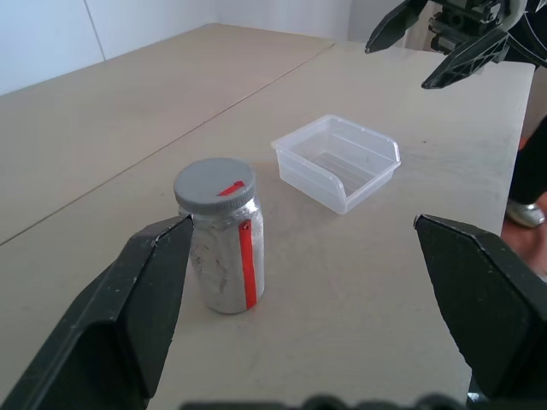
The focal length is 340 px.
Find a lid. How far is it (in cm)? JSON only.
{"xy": [215, 185], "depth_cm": 19.6}
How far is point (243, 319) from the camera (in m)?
0.245
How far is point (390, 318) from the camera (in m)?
0.242
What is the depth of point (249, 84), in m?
0.579
